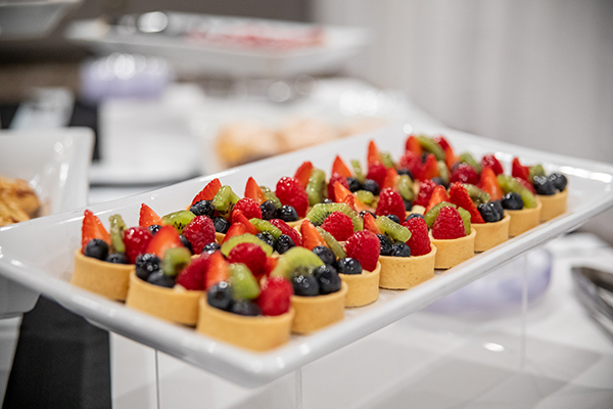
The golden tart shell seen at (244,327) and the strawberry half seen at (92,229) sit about 14 cm from each other.
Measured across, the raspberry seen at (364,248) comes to 2 cm.
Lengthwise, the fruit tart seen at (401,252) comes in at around 5 cm.
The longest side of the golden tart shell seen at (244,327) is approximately 5 cm.
